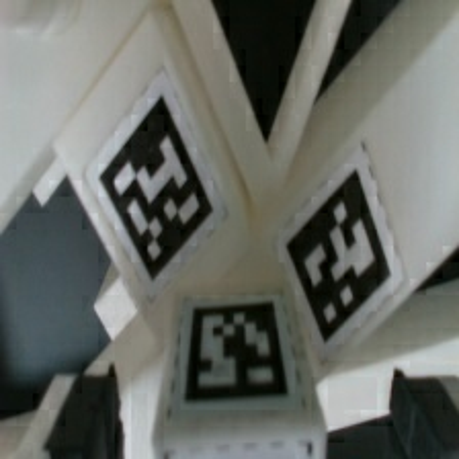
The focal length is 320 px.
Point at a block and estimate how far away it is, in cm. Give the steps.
Position in the image: (236, 384)
Edges: (164, 377), (310, 377)
Apparent size = 310 - 164 = 146 px
Real size ≈ 3.0 cm
Depth = focal length · real size / apparent size = 320 · 3.0 / 146 = 6.6 cm
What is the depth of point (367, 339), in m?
0.19
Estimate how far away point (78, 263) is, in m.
0.20
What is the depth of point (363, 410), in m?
0.18
